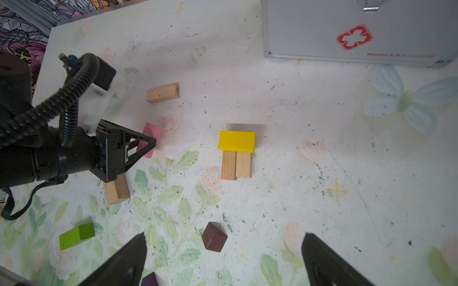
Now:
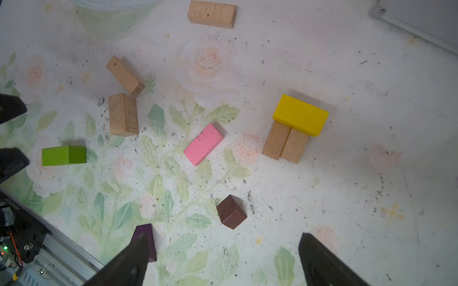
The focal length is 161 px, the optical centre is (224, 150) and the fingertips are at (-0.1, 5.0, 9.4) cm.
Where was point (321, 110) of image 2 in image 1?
[249, 132]
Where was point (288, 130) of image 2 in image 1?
[235, 154]
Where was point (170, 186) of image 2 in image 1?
[162, 231]
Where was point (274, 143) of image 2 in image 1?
[228, 167]
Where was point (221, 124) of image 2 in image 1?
[188, 167]
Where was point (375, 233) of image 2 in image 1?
[331, 213]
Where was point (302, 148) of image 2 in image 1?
[249, 164]
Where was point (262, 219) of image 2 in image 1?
[240, 234]
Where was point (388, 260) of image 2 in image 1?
[351, 233]
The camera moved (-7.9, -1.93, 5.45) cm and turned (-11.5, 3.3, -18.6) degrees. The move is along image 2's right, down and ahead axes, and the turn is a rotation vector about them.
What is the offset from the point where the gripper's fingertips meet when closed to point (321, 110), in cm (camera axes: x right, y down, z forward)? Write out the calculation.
Same point in image 1: (249, 132)
Lens distortion: small
Corrected for the turn = (249, 132) rotated by (11.5, -3.3, 18.6) degrees = (250, 107)
Disparity in x = 250 - 321 = -71 px
Pixels from centre = 250 - 224 = 26 px
Depth = (focal length * move right - pixels from centre * move ahead) / disparity = (161 * (-7.9) - 26 * 5.45) / (-71) = (-1271.9 - 141.7) / (-71) = -1413.6 / (-71) = 19.9 cm
Right of the camera ~ 12.0 cm
Down from the camera ~ -4.7 cm
From the fingertips = (right, down, depth) - fingertips = (12.0, -4.7, 19.9) - (-0.1, 5.0, 9.4) = (12.1, -9.7, 10.5) cm
Between the fingers? no
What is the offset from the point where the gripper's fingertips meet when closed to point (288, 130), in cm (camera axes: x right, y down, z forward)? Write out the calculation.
Same point in image 1: (235, 154)
Lens distortion: small
Corrected for the turn = (235, 154) rotated by (11.5, -3.3, 18.6) degrees = (229, 124)
Disparity in x = 229 - 288 = -59 px
Pixels from centre = 229 - 224 = 5 px
Depth = (focal length * move right - pixels from centre * move ahead) / disparity = (161 * (-7.9) - 5 * 5.45) / (-59) = (-1271.9 - 27.25) / (-59) = -1299.15 / (-59) = 22.0 cm
Right of the camera = (x - centre x) * depth / focal length = (288 - 224) * 22.0 / 161 = 8.7 cm
Down from the camera = (y - centre y) * depth / focal length = (130 - 150) * 22.0 / 161 = -2.7 cm
From the fingertips = (right, down, depth) - fingertips = (8.7, -2.7, 22.0) - (-0.1, 5.0, 9.4) = (8.8, -7.7, 12.6) cm
Between the fingers? no
